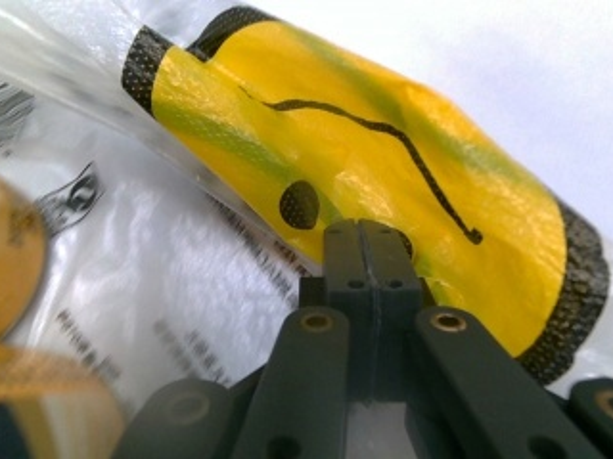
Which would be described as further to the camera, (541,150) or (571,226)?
(541,150)

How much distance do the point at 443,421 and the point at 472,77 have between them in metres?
0.113

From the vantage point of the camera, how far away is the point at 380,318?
0.077m

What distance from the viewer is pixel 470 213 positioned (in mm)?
111

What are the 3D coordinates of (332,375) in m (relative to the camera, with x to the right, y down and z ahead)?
(0.004, 0.021, 0.058)

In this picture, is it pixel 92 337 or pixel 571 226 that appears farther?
pixel 92 337

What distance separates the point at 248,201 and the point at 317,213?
0.022m

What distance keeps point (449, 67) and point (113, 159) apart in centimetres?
11.3

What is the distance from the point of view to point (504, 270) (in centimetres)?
10.5

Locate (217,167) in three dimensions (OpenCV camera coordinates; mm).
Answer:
(-25, -18, 119)

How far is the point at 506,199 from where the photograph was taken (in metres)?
0.094

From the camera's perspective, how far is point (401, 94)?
116 mm

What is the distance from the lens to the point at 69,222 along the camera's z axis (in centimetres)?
12.8

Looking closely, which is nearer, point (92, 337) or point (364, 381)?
point (364, 381)

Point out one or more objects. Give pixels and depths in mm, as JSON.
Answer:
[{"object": "yellow packet", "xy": [364, 192], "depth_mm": 115}]

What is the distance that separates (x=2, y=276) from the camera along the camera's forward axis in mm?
108

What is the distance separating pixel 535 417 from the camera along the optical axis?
50 millimetres

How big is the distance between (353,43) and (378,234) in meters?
0.085
